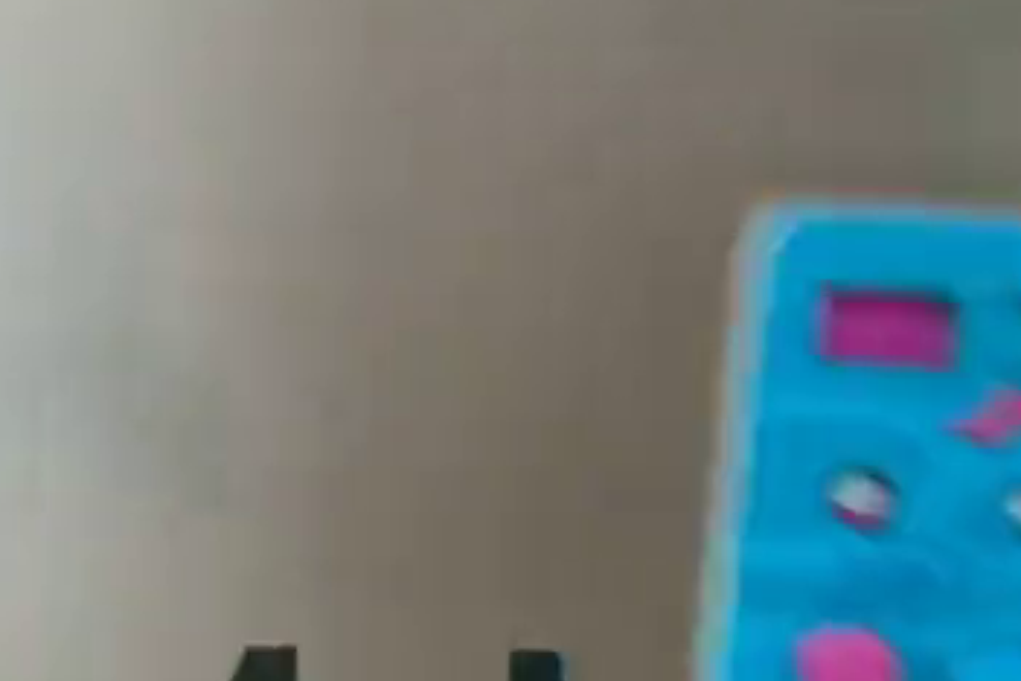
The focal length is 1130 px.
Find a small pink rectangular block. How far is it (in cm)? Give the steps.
Location: (871, 327)
Endpoints: (821, 323), (955, 334)
Apparent size = √((955 - 821)² + (334 - 323)²) = 134 px
Physical size ≈ 2.3 cm
Depth = focal length · physical size / apparent size = 1130 · 2.3 / 134 = 19.4 cm
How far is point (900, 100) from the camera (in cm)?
19.8
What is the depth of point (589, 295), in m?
0.209
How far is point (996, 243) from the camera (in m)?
0.197
